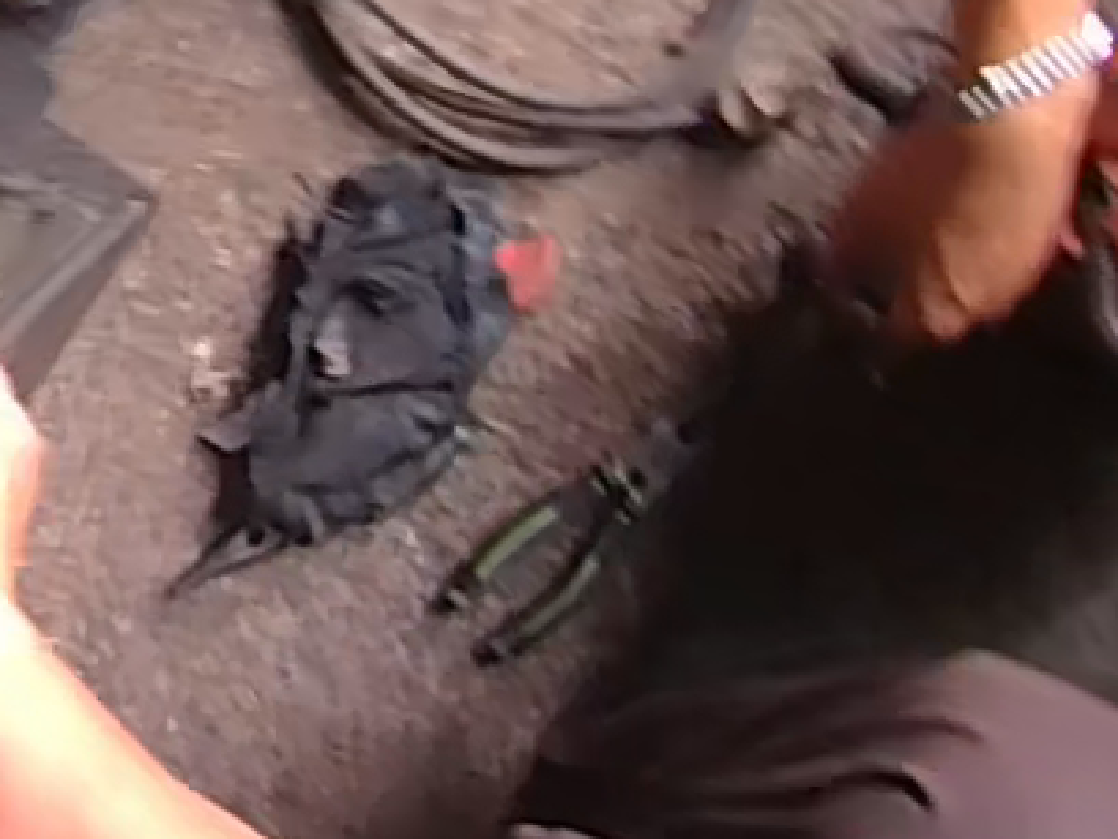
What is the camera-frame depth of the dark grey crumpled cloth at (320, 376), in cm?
81.1
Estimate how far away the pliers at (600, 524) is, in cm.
82.4
